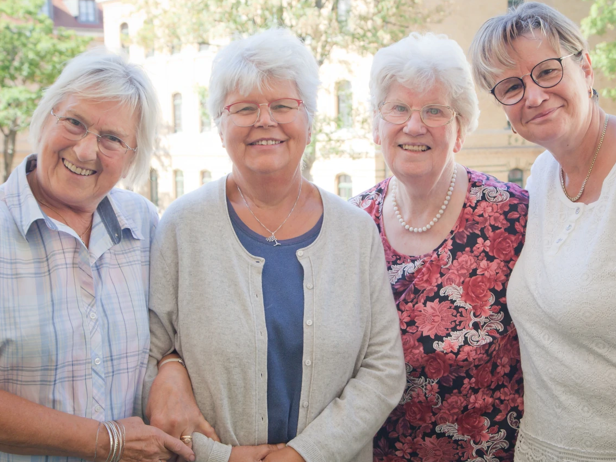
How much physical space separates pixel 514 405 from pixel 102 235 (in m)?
1.57

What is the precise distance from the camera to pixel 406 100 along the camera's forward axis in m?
2.63

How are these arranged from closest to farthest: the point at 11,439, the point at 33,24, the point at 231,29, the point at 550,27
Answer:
the point at 11,439 < the point at 550,27 < the point at 231,29 < the point at 33,24

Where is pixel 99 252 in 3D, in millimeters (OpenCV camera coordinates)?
(-651, 69, 2144)

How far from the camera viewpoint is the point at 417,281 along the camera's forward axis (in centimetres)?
254

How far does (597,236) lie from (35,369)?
5.67 feet

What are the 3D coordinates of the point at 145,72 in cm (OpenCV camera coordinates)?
(-54, -53, 232)

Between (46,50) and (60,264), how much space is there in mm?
27728

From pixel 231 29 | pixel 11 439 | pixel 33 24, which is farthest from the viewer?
pixel 33 24

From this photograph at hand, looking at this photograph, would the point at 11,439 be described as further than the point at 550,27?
No

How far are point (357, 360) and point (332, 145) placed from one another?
16985mm

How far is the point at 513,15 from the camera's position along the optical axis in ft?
7.68

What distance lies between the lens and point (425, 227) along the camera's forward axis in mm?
2664

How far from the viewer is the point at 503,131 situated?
26392 mm

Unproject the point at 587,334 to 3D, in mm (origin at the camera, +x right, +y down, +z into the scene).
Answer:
(874, 324, 2100)

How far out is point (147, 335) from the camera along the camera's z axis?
2200mm

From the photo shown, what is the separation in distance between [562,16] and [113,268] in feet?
5.58

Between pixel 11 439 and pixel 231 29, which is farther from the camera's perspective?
pixel 231 29

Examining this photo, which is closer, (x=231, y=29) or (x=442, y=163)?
(x=442, y=163)

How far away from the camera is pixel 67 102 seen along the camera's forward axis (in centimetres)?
214

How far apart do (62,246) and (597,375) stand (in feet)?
5.56

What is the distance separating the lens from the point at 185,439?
2.08 m

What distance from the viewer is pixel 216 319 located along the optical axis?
2185 millimetres
